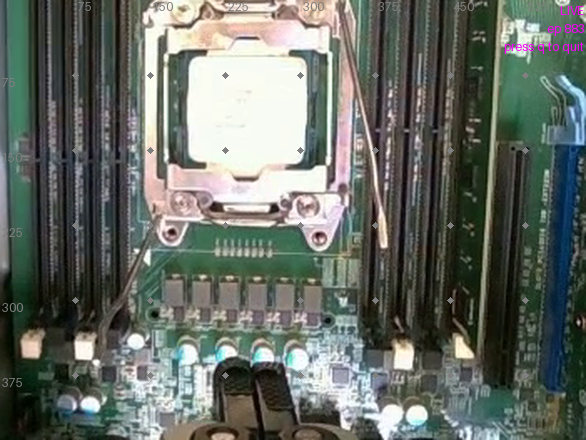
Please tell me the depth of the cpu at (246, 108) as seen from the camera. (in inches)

From the lens, the cpu at (246, 108) is about 9.2 in away.

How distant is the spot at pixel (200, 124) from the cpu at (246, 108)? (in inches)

The distance separating the cpu at (246, 108) and the spot at pixel (200, 124) is roughly 0.7 in.

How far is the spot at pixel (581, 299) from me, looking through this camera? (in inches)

From the lens, the spot at pixel (581, 299) is about 9.4 in away.

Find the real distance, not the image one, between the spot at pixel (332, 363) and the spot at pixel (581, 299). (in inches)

The 3D distance between the spot at pixel (332, 363) and the spot at pixel (581, 299) comes to 3.5 in.

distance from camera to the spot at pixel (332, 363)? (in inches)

The camera sees the spot at pixel (332, 363) at a depth of 10.2 in.

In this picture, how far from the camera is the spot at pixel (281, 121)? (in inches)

The distance between the camera and the spot at pixel (281, 121) comes out to 9.2 in.

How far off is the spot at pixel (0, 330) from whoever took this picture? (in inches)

As far as I can tell, the spot at pixel (0, 330) is 9.5 in from the camera.

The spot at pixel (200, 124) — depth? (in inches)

The photo places the spot at pixel (200, 124) at a depth of 9.2 in.

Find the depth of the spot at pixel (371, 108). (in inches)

The range from the camera to the spot at pixel (371, 108) is 9.5 in.

